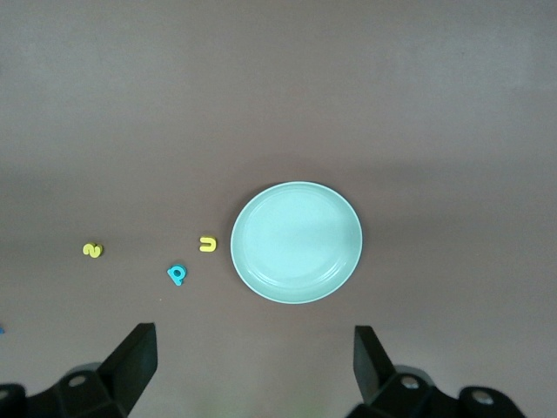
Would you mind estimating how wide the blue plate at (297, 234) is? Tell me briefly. Around 0.196m across.
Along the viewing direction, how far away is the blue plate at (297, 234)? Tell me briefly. Looks like 0.523m.
